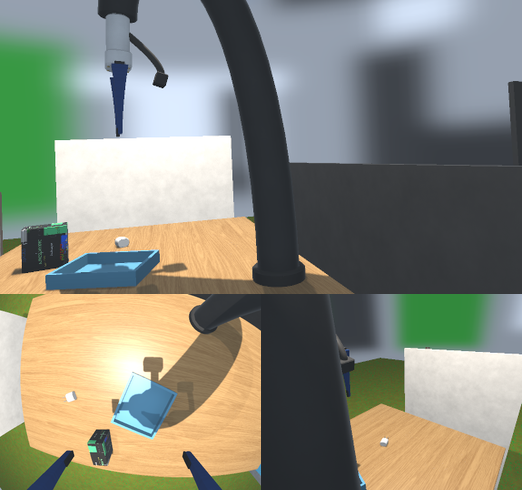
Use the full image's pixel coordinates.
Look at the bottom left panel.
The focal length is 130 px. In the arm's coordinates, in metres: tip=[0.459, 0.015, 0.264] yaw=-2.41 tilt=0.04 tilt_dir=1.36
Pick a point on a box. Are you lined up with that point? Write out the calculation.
Box: pixel (100, 447)
Going straight down, the gripper lands at: (135, 397)
Error right in the image ≈ -0.089 m
Error up in the image ≈ -0.115 m
Image right, in the arm's axes = (cos(yaw), sin(yaw)) = (cos(-2.41), sin(-2.41)) = (-0.744, -0.668)
Image up, in the arm's axes = (-sin(yaw), cos(yaw)) = (0.668, -0.744)
Move = error right * image right + error up * image up = -0.089 * (-0.744, -0.668) + (-0.115) * (0.668, -0.744) = (-0.011, 0.145) m
New position = tip + move = (0.459, 0.015) + (-0.011, 0.145) = (0.448, 0.160) m
Length of the move = sqrt((-0.011)^2 + 0.145^2) = 0.145 m
Lined up (within 0.02 m)? 0.145 >= 0.02, so no
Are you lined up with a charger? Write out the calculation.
Charger: pixel (70, 396)
Going straight down, the gripper lands at: (135, 397)
Error right in the image ≈ -0.190 m
Error up in the image ≈ 0.008 m
Image right, in the arm's axes = (cos(yaw), sin(yaw)) = (cos(-2.41), sin(-2.41)) = (-0.744, -0.668)
Image up, in the arm's axes = (-sin(yaw), cos(yaw)) = (0.668, -0.744)
Move = error right * image right + error up * image up = -0.190 * (-0.744, -0.668) + 0.008 * (0.668, -0.744) = (0.147, 0.121) m
New position = tip + move = (0.459, 0.015) + (0.147, 0.121) = (0.606, 0.136) m
Length of the move = sqrt(0.147^2 + 0.121^2) = 0.190 m
Lined up (within 0.02 m)? 0.190 >= 0.02, so no
